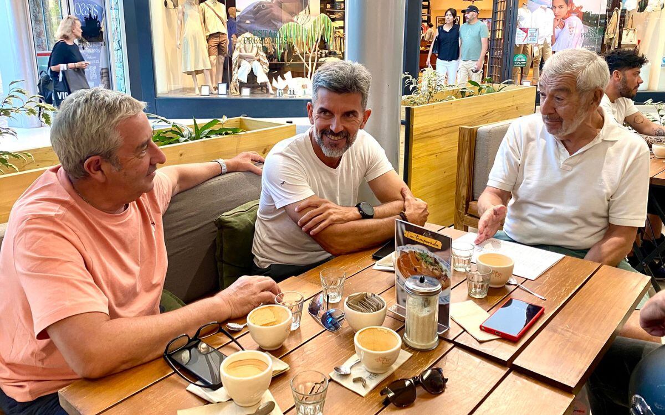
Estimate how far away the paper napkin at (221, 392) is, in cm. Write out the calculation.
Edges: (198, 396), (285, 362)
Actual size across the line of sight ~ 21.8 cm
Size in pixels = sqrt((285 - 198)**2 + (396 - 362)**2) = 93 px
Focal length ~ 510 px
Depth = focal length * actual size / size in pixels = 510 * 21.8 / 93 = 119.5 cm
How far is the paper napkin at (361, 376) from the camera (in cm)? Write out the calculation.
Edges: (328, 375), (411, 354)
Actual size across the line of sight ~ 20.7 cm
Size in pixels = sqrt((411 - 328)**2 + (375 - 354)**2) = 86 px
Depth = focal length * actual size / size in pixels = 510 * 20.7 / 86 = 122.8 cm
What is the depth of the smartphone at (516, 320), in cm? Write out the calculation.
Edges: (480, 328), (544, 308)
Actual size across the line of sight ~ 19.6 cm
Size in pixels = sqrt((544 - 480)**2 + (328 - 308)**2) = 67 px
Depth = focal length * actual size / size in pixels = 510 * 19.6 / 67 = 149.2 cm
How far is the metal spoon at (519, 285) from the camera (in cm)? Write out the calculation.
Edges: (510, 277), (545, 300)
Actual size across the line of sight ~ 14.3 cm
Size in pixels = sqrt((545 - 510)**2 + (300 - 277)**2) = 42 px
Depth = focal length * actual size / size in pixels = 510 * 14.3 / 42 = 173.6 cm
